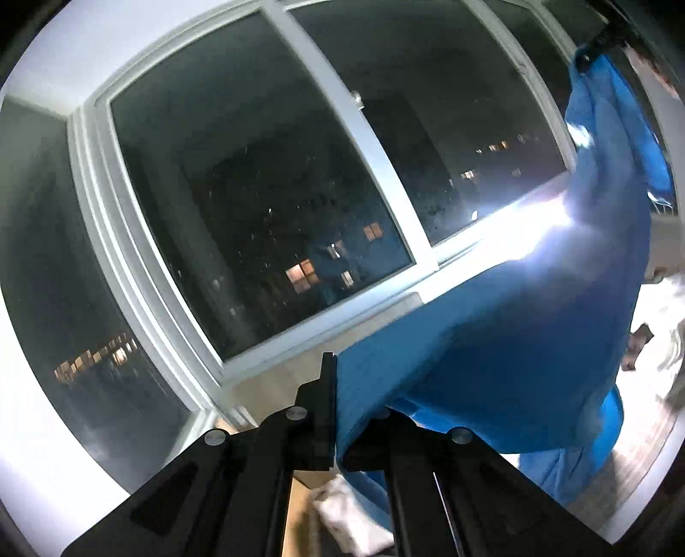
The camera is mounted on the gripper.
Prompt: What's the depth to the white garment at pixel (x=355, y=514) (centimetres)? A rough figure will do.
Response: 51 centimetres.

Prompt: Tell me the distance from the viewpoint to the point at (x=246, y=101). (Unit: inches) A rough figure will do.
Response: 20 inches.

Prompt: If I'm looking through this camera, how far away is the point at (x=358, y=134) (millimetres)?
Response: 539 millimetres.

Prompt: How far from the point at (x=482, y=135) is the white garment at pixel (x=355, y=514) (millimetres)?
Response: 1120 millimetres.

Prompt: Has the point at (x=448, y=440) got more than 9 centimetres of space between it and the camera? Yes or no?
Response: No.

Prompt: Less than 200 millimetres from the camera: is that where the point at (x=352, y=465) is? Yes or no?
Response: Yes.

